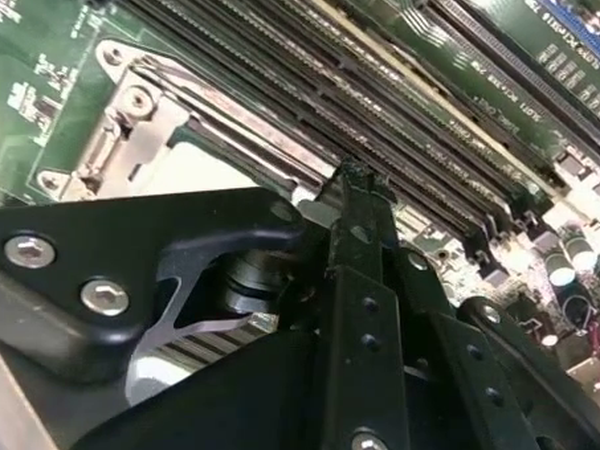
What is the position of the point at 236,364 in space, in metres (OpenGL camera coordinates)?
(-0.009, -0.020, -0.075)

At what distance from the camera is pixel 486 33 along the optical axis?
0.13 metres

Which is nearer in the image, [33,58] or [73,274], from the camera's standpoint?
[73,274]

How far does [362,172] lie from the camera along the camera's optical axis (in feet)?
0.50

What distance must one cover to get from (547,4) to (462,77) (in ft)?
0.09

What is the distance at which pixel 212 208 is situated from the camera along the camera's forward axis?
3.92 inches

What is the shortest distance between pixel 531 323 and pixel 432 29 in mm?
115

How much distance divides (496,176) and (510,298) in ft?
0.19

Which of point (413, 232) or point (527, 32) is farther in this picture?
point (413, 232)

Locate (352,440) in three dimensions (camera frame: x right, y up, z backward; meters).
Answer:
(0.006, -0.026, -0.063)

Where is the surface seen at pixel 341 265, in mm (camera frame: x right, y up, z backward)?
(8, -8, -102)

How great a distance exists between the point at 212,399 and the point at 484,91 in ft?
0.40

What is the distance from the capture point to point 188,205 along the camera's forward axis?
97mm

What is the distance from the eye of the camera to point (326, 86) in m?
0.15

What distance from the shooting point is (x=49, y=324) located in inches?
2.60

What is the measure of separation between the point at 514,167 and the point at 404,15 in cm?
5.9

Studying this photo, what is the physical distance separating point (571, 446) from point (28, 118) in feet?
0.57

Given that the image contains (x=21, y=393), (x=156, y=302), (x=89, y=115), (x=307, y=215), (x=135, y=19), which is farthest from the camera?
(x=89, y=115)

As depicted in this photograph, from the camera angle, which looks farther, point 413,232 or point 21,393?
point 413,232

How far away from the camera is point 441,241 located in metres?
0.18

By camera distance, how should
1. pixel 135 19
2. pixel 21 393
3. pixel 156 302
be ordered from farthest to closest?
pixel 135 19, pixel 156 302, pixel 21 393

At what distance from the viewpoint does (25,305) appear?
0.07 m

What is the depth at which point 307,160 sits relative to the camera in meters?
0.17
